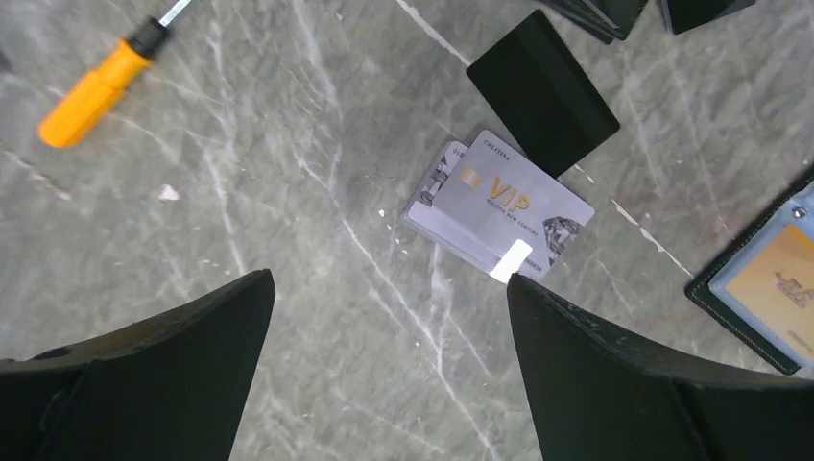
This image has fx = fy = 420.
Input: Would moving right or moving left take the gripper toward the card holder located at (710, 282)?
Output: right
Input: The gripper should line up with the gold card located at (773, 283); which way should it move sideways?
Output: right
Input: gripper goes 10 cm forward, fingertips past the card holder located at (710, 282)? Write 1 for yes and 0 for no.
Output: 1
